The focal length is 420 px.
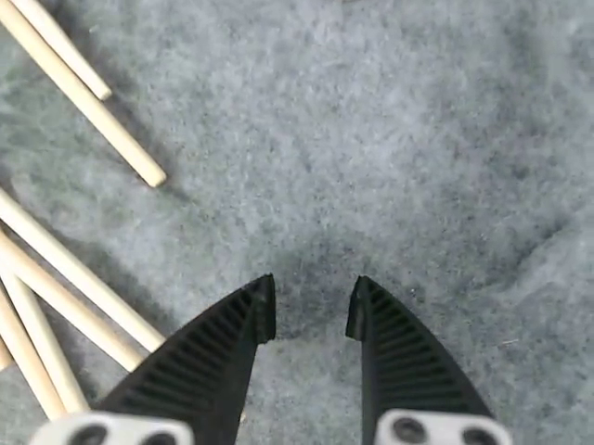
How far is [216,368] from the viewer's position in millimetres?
90

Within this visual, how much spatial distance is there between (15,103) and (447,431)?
5.54 inches

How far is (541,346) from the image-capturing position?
141 mm

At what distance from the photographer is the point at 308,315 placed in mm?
135

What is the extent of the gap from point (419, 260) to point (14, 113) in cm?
13.2

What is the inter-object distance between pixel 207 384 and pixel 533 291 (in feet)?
0.361

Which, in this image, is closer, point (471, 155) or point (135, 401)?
point (135, 401)

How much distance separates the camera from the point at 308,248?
134 mm

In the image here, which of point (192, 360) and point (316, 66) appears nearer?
point (192, 360)

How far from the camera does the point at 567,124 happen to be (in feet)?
0.450

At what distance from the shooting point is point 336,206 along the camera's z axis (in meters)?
0.134

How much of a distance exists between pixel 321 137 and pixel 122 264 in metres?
0.073

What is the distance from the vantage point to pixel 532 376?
0.141 metres

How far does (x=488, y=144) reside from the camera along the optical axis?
0.447ft

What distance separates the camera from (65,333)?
129mm

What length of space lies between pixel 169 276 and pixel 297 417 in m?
0.061

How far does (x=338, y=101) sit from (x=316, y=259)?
5.0 centimetres

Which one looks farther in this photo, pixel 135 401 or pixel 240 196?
pixel 240 196

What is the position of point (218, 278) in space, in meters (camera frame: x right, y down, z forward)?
(-0.028, 0.018, 0.131)

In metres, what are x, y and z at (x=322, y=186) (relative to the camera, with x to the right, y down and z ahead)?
(0.005, -0.011, 0.133)

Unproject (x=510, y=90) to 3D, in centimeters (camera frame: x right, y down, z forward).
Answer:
(6.6, -4.3, 13.5)
